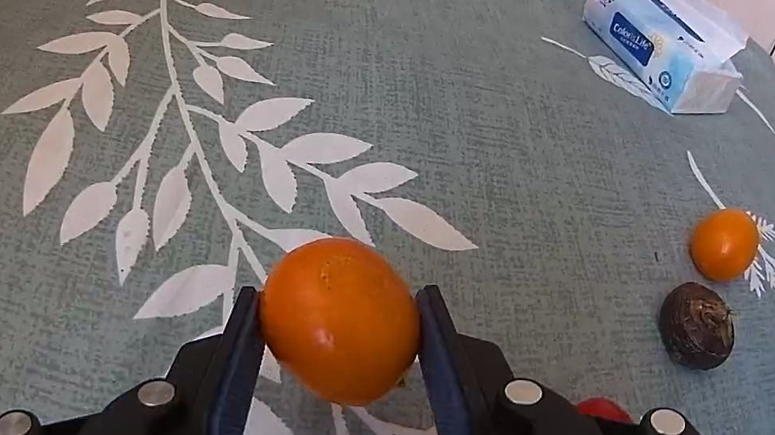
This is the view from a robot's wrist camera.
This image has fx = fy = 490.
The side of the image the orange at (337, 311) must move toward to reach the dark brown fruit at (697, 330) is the right.
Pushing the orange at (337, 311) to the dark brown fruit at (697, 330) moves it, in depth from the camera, farther
